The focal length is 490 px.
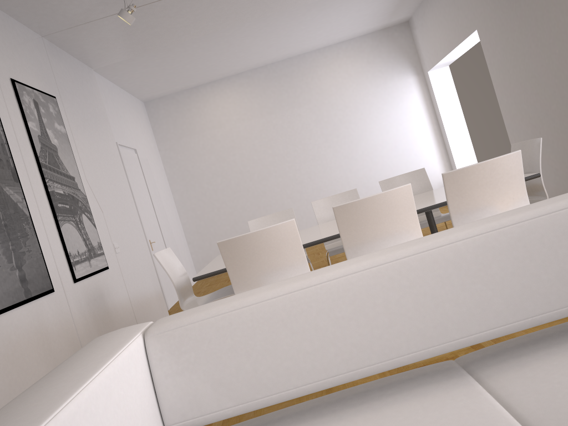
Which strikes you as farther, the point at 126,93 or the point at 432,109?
the point at 432,109

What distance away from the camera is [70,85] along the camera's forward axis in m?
5.37

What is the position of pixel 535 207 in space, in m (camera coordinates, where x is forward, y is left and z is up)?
(1.25, -0.64, -0.01)

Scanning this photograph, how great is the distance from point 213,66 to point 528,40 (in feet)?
16.0

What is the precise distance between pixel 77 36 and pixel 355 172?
18.0 feet

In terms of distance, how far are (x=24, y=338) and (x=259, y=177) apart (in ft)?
20.7

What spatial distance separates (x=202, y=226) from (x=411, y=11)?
5.40 meters

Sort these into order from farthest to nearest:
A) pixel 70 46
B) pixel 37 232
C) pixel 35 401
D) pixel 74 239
pixel 70 46 → pixel 74 239 → pixel 37 232 → pixel 35 401

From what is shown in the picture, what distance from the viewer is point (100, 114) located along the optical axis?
6048 mm

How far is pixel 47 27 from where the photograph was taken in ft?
15.9

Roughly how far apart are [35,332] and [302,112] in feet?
22.1

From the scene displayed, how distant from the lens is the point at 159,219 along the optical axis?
7.89m

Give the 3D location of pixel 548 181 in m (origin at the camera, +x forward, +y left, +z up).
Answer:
(6.01, -3.24, 0.26)

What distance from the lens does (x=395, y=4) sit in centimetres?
797

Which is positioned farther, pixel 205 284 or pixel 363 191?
pixel 363 191

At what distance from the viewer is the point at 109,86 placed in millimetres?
7375

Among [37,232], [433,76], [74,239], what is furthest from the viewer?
[433,76]

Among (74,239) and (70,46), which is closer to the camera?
(74,239)

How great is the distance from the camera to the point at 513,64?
599cm

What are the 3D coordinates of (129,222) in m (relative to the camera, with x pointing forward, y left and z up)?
(5.92, 1.86, -0.24)

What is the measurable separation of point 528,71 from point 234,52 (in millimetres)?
4361

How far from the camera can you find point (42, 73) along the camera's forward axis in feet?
15.5

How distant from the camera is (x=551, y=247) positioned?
1.18 metres
